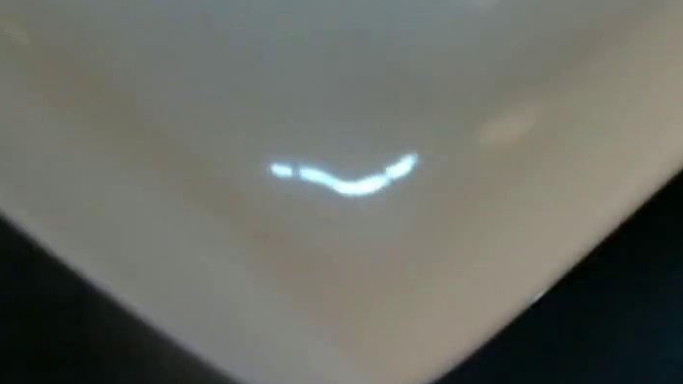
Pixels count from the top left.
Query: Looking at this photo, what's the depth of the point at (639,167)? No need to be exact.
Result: 7 in
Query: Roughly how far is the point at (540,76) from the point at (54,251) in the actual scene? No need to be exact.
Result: 4 in
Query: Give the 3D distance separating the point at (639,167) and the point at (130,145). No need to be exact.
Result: 4 in
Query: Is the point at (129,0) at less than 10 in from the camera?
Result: yes
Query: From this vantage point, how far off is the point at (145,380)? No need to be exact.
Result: 8 in
